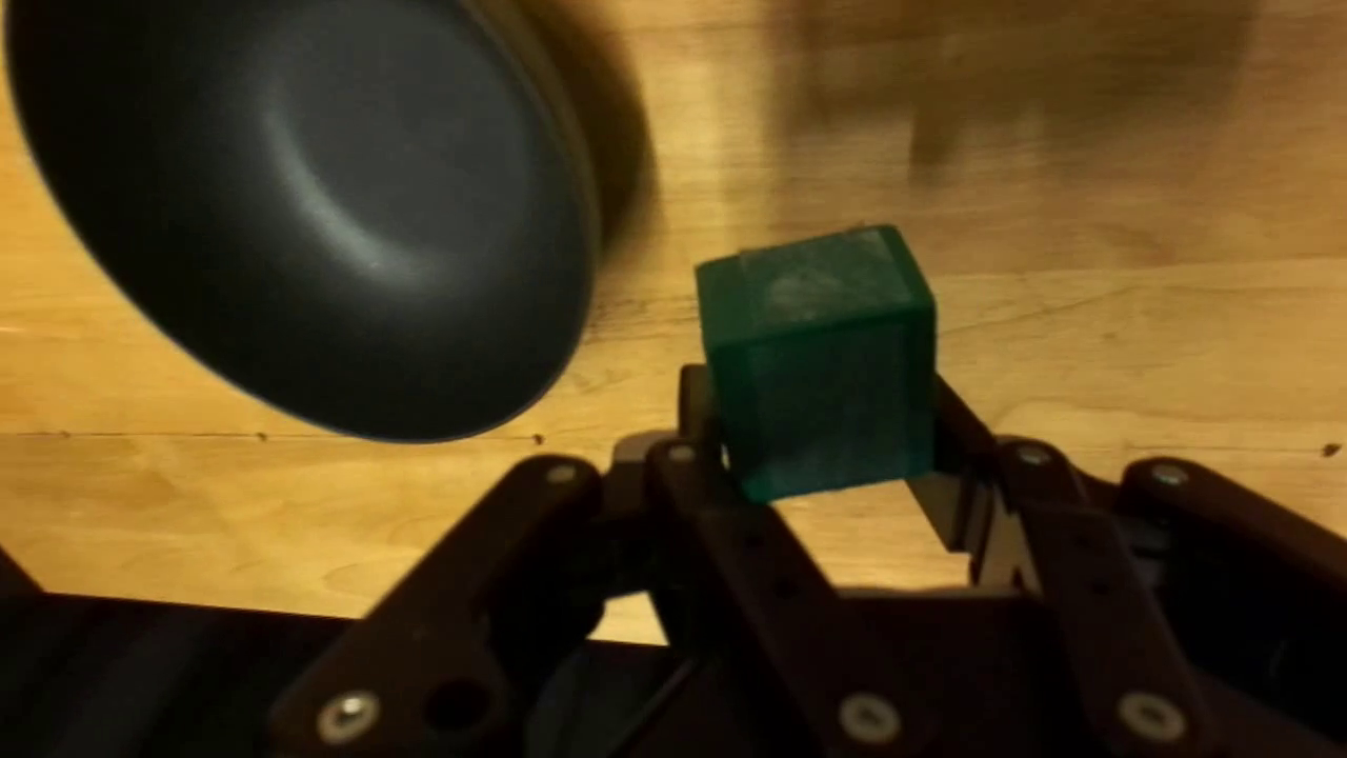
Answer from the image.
Tell me how wide the green cube is.
39 mm

Identify whichever of the green cube and the black bowl lies farther from the camera.
the black bowl

